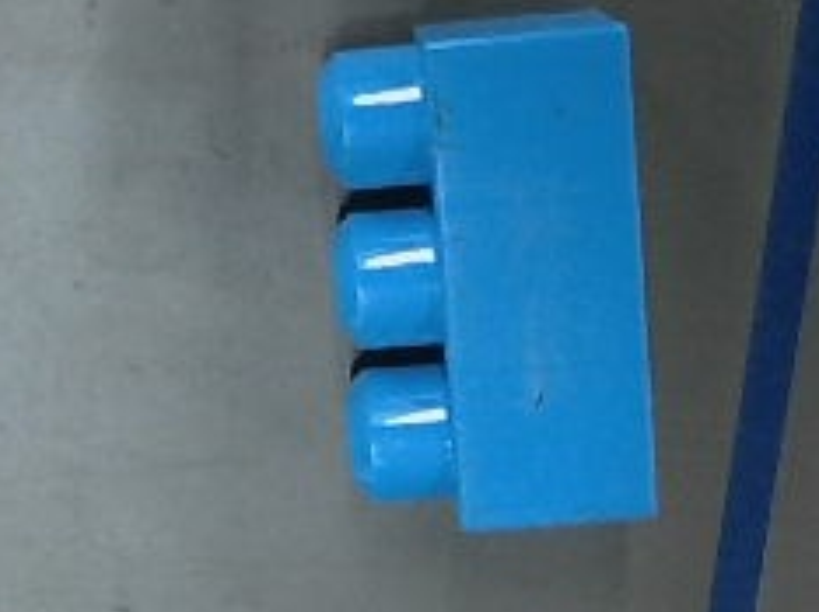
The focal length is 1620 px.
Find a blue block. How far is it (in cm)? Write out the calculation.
Position in the image: (502, 117)
Endpoints: (470, 23), (506, 526)
Apparent size = √((506 - 470)² + (526 - 23)²) = 504 px
Actual size ≈ 9.5 cm
Distance from the camera = focal length × actual size / apparent size = 1620 × 9.5 / 504 = 30.5 cm
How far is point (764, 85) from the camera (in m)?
0.325
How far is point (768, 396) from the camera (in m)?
0.336
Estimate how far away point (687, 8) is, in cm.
32.2
